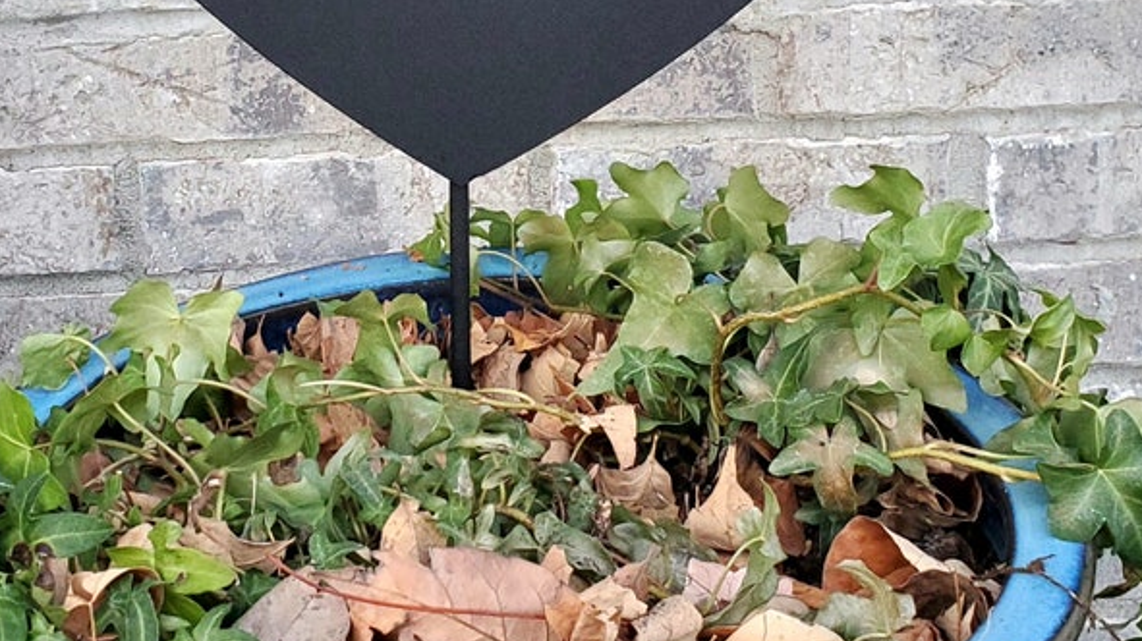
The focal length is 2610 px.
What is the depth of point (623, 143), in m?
1.382
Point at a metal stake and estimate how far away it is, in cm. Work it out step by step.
Pixel: (458, 284)
Opposite edges: (458, 184), (460, 387)
Apparent span = sqrt((460 - 458)**2 + (387 - 184)**2) = 203 px
Physical span ~ 7.6 cm
Depth = focal length * physical span / apparent span = 2610 * 7.6 / 203 = 97.7 cm
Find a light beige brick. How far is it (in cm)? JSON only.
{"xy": [974, 55], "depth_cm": 137.0}
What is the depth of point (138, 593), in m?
0.820
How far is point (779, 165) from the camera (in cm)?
138.3
